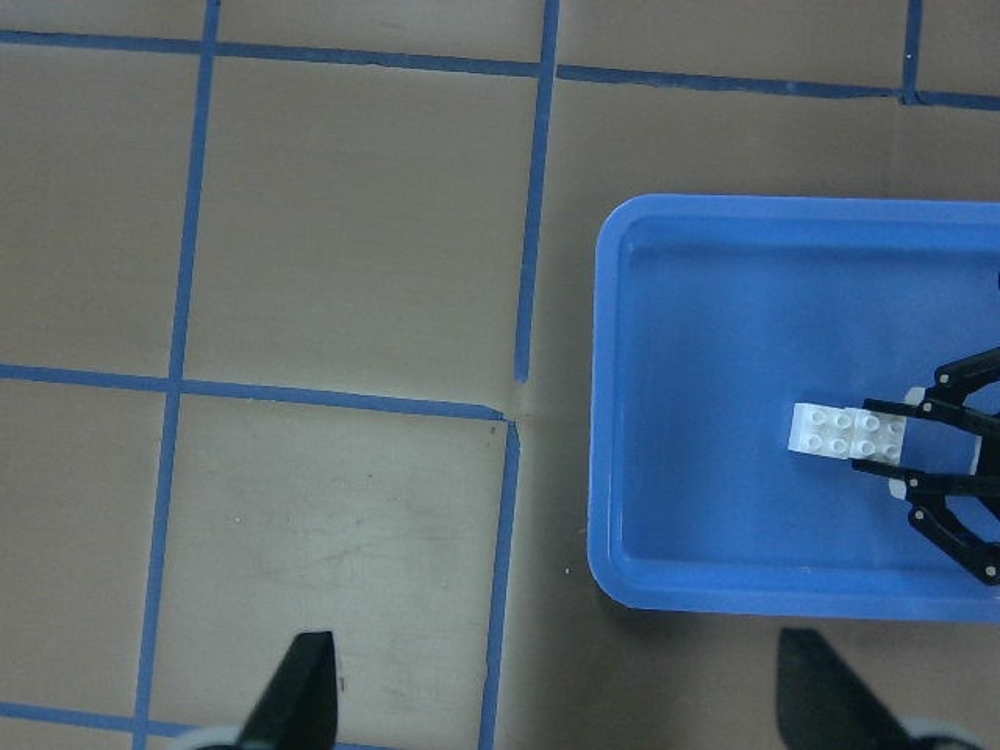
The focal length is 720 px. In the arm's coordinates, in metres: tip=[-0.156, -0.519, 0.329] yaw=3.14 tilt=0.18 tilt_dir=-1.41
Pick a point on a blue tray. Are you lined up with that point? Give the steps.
Blue tray: pixel (741, 308)
Where the gripper would land: (542, 494)
Gap right in the picture ≈ 0.139 m
Gap up in the picture ≈ 0.124 m
Picture right, in the arm's axes = (cos(yaw), sin(yaw)) = (cos(3.14), sin(3.14)) = (-1.000, 0.002)
Picture up, in the arm's axes = (-sin(yaw), cos(yaw)) = (-0.002, -1.000)
Move = gap right × picture right + gap up × picture up = 0.139 × (-1.000, 0.002) + 0.124 × (-0.002, -1.000) = (-0.139, -0.124) m
New position = tip + move = (-0.156, -0.519) + (-0.139, -0.124) = (-0.295, -0.643) m
Distance to move = √((-0.139)² + (-0.124)²) = 0.186 m
Lined up (within 0.02 m)? 0.186 ≥ 0.02, so no
